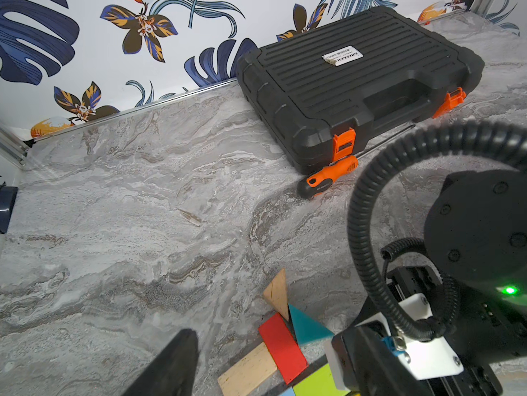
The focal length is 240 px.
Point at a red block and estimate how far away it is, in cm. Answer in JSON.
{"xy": [284, 350], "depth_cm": 26.6}
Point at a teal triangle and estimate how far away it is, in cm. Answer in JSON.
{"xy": [308, 329], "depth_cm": 27.2}
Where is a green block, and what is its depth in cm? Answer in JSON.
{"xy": [318, 395], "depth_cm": 24.6}
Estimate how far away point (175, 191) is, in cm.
40.9
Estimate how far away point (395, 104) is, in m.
0.41
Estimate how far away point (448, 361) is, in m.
0.17
